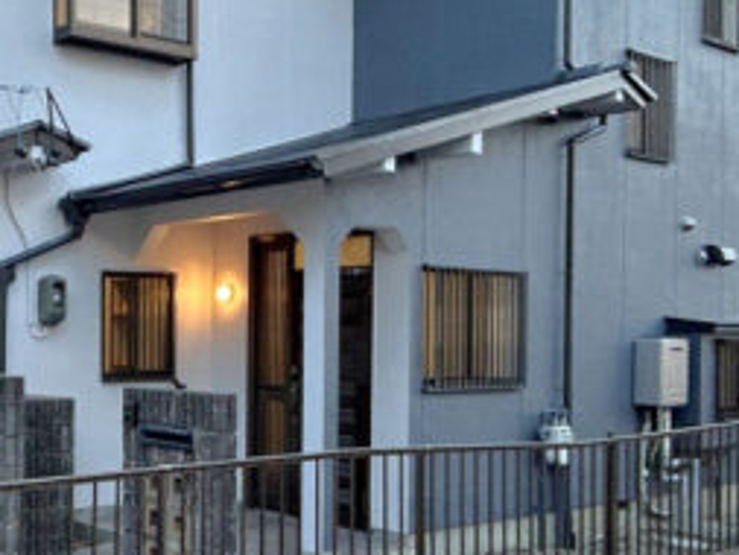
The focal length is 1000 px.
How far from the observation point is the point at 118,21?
365 inches

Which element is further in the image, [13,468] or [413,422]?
[413,422]

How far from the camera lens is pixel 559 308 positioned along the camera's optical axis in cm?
1002

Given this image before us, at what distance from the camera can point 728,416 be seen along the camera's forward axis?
1249cm

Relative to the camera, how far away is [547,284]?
9909 millimetres

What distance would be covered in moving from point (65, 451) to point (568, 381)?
4.89m

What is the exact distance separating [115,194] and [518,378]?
3.88 metres

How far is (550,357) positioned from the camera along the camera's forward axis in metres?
9.97

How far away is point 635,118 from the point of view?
11.4m

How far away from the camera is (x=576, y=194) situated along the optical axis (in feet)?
33.8

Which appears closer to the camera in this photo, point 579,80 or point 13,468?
point 13,468

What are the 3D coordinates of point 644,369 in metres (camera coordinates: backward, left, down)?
(-10.85, -2.45, 0.92)

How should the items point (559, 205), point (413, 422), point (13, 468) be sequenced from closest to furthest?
point (13, 468)
point (413, 422)
point (559, 205)

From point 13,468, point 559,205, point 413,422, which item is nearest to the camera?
point 13,468

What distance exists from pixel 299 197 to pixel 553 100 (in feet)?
7.12

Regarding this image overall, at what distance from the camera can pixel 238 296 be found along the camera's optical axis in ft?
31.3

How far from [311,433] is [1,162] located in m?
3.48

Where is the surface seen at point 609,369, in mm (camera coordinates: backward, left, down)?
(-10725, -2123, 914)

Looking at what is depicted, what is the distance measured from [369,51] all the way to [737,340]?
518cm

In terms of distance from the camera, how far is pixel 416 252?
8416mm

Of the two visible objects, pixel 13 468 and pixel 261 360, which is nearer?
pixel 13 468

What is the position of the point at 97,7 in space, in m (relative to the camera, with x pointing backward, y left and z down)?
(-9.14, 2.50, -2.52)

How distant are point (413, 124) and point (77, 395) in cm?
368
